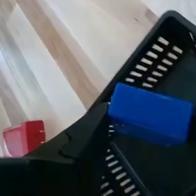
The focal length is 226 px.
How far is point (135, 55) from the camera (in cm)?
17.2
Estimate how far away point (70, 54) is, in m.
0.287
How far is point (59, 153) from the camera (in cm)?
6.0
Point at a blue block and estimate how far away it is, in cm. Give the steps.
Pixel: (151, 113)
Edges: (109, 105), (190, 127)
Size in pixels = √((190 - 109)² + (127 - 105)²) = 84 px
True size ≈ 3.4 cm
Distance from the camera = focal length × true size / size in pixels = 226 × 3.4 / 84 = 9.1 cm
